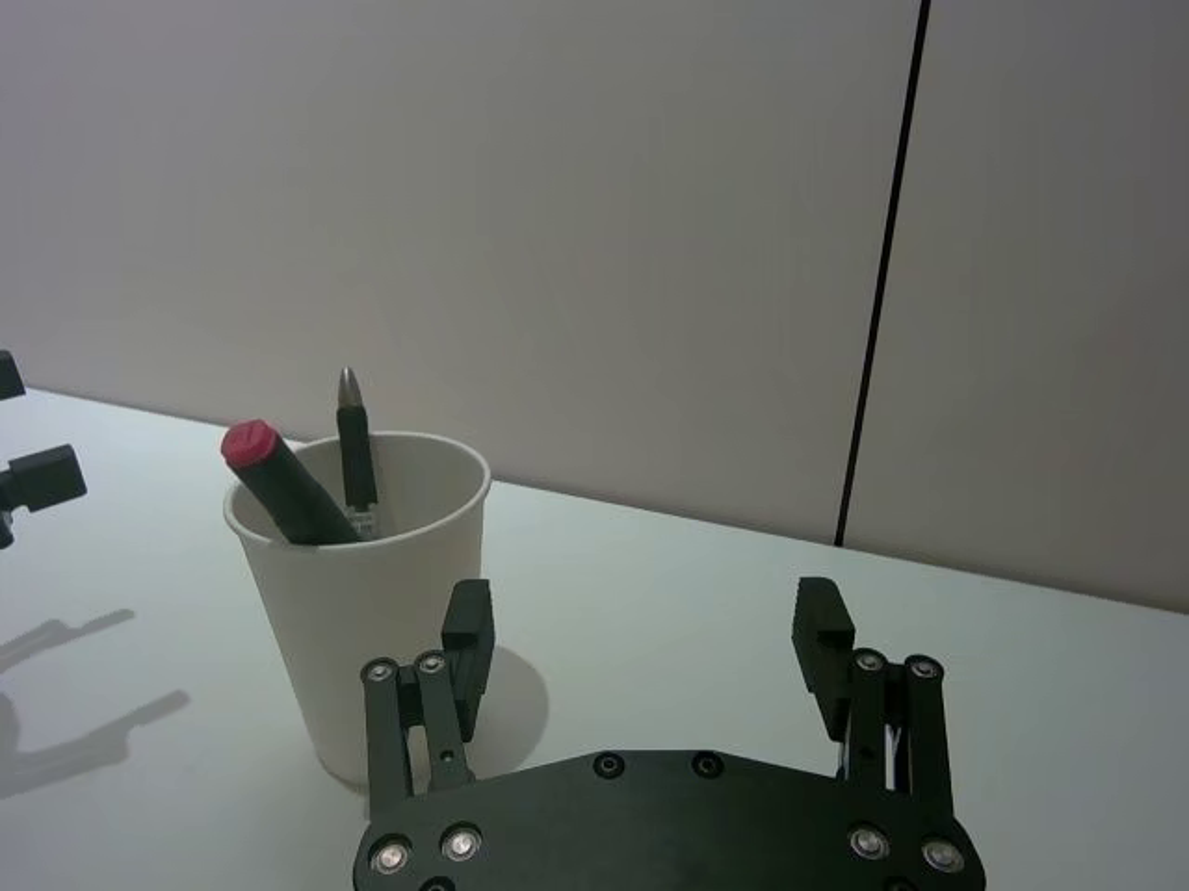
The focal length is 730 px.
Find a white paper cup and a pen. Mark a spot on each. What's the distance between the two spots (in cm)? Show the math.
White paper cup: at (344, 604), depth ≈ 22.5 cm
Pen: at (257, 455), depth ≈ 19.5 cm
Difference in the image plane ≈ 4.8 cm
Depth difference = 22.5 - 19.5 = 3.0 cm
Total distance = sqrt(difference in the image plane^2 + depth difference^2) = sqrt(4.8^2 + 3.0^2) = 5.7 cm
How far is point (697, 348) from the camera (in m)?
0.424
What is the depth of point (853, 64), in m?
0.341
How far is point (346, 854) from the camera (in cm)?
24.7
